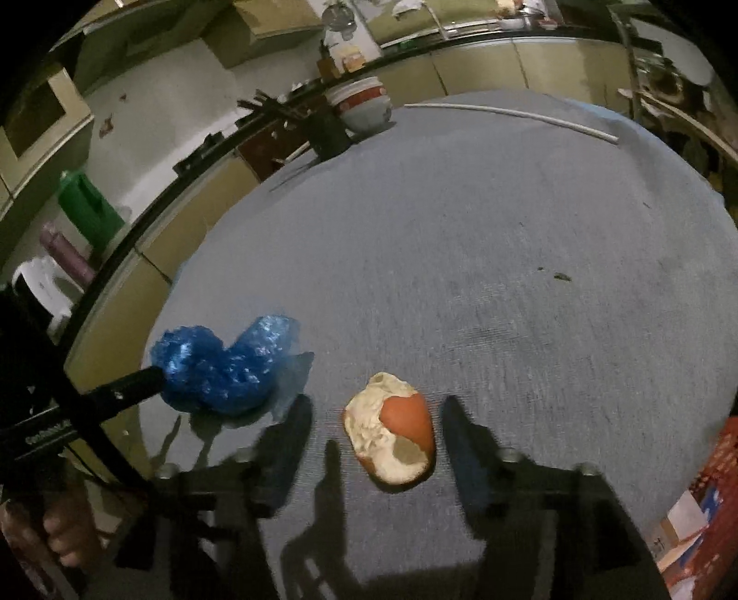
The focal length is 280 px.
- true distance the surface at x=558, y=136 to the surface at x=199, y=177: 82.2 cm
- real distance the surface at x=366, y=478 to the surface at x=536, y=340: 10.5 cm
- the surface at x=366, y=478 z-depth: 12.0 cm
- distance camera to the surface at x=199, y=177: 60.5 cm
